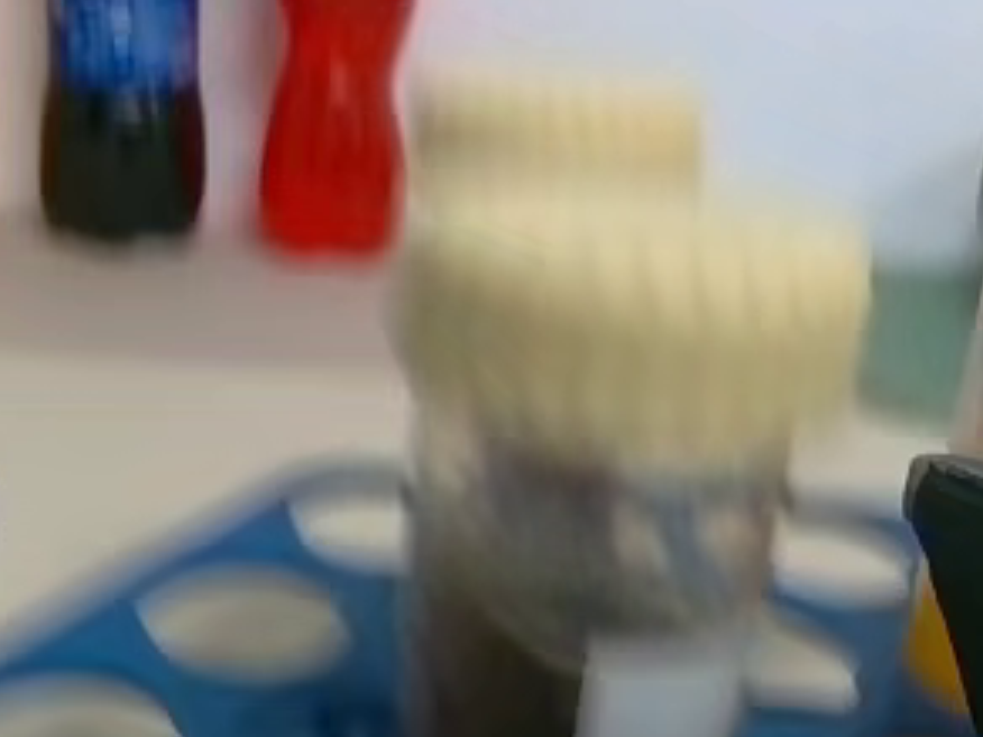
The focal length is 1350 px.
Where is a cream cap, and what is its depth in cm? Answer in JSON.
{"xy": [634, 324], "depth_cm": 9.8}
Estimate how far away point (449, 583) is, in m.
0.114
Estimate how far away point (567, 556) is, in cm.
10.5
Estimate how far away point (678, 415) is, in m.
0.099
